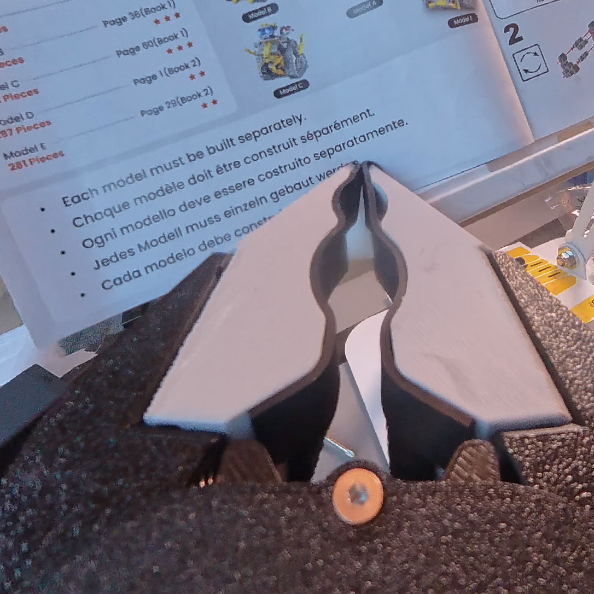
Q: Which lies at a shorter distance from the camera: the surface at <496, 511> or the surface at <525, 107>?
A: the surface at <496, 511>
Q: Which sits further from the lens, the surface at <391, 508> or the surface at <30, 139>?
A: the surface at <30, 139>
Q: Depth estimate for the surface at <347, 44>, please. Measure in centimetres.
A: 13.1 cm
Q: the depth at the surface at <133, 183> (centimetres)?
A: 14.0 cm
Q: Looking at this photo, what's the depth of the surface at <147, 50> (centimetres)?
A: 13.3 cm
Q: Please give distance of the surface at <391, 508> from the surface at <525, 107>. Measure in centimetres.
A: 14.7 cm
